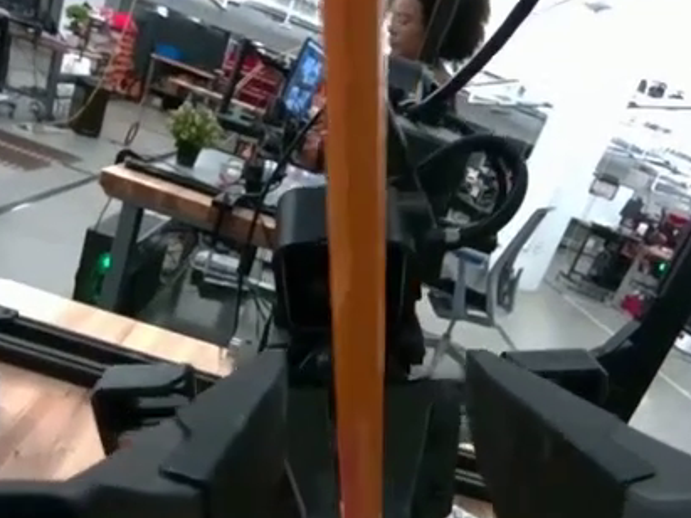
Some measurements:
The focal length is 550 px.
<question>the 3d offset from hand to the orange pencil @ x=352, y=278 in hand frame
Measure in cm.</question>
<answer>left 0.7; up 2.4; back 1.0</answer>
